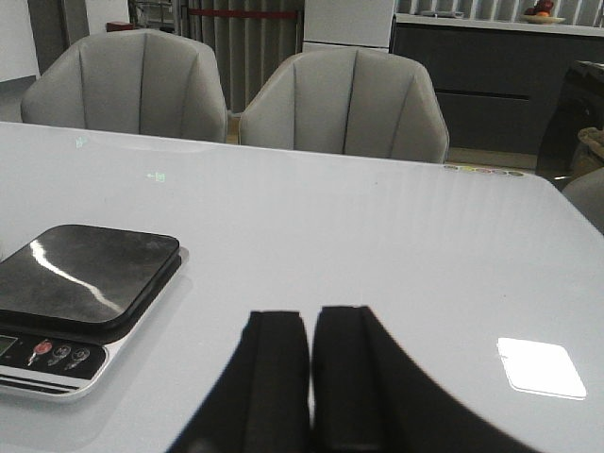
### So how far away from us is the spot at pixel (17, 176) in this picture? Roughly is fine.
27 in

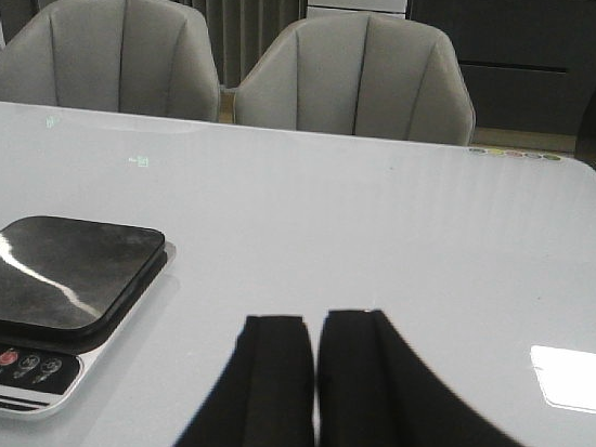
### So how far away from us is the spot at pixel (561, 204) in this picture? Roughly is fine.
26 in

